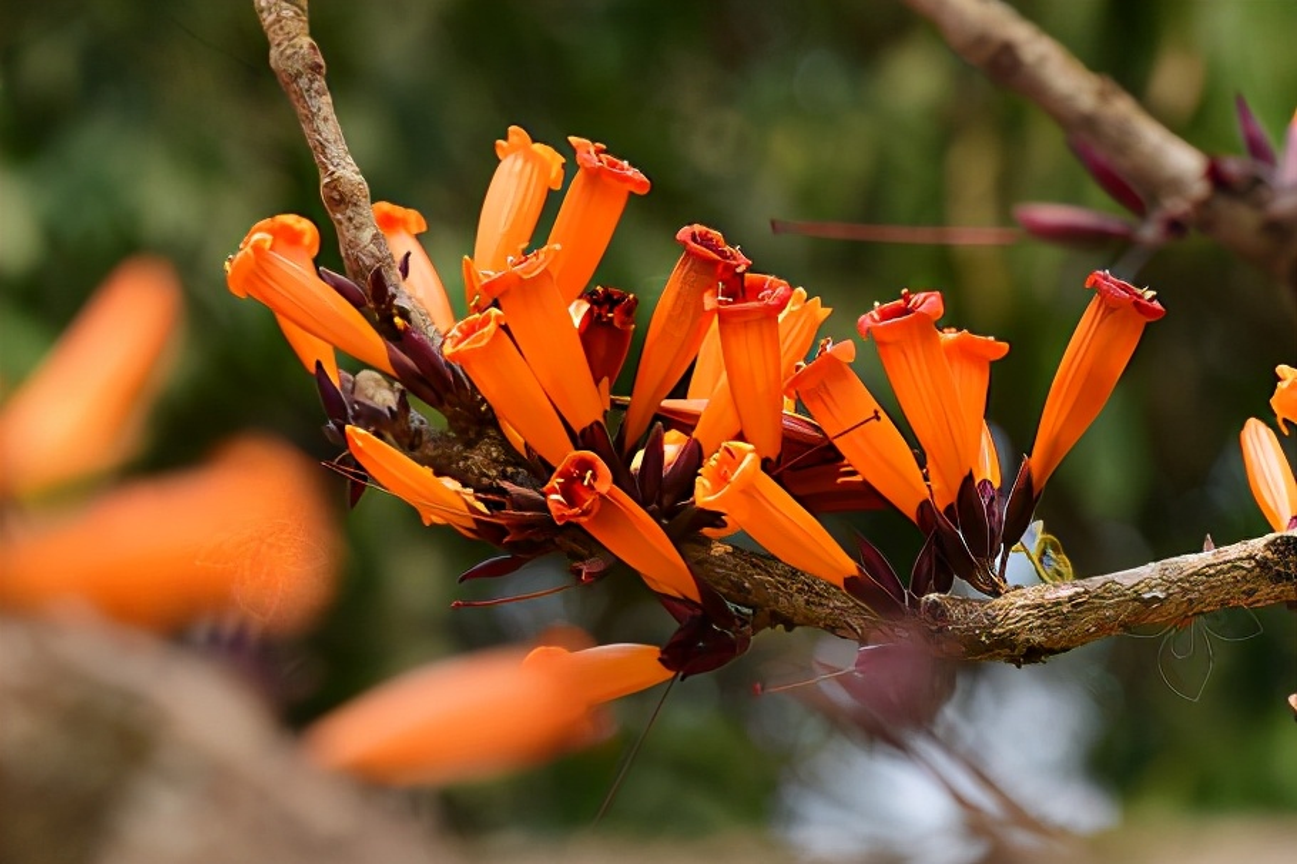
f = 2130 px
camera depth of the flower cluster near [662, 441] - 43 cm
